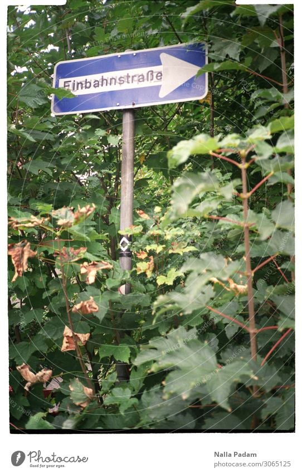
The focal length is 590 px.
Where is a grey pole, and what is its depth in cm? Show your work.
Location: (126, 209)
Edges: (122, 379), (128, 111)
Apparent size = sqrt((128 - 122)**2 + (379 - 111)**2) = 268 px
Physical size ~ 146.5 cm
Depth = focal length * physical size / apparent size = 590 * 146.5 / 268 = 322.5 cm
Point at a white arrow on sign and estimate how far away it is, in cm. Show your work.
Location: (135, 78)
Edges: (58, 86), (199, 69)
Apparent size = sqrt((199 - 58)**2 + (86 - 69)**2) = 142 px
Physical size ~ 73.2 cm
Depth = focal length * physical size / apparent size = 590 * 73.2 / 142 = 304.1 cm
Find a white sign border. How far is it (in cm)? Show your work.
Location: (136, 105)
Edges: (52, 94), (206, 73)
Apparent size = sqrt((206 - 52)**2 + (94 - 73)**2) = 155 px
Physical size ~ 78.9 cm
Depth = focal length * physical size / apparent size = 590 * 78.9 / 155 = 300.3 cm
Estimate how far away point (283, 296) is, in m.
2.800
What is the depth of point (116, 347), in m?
3.010
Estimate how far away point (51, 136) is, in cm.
324.6
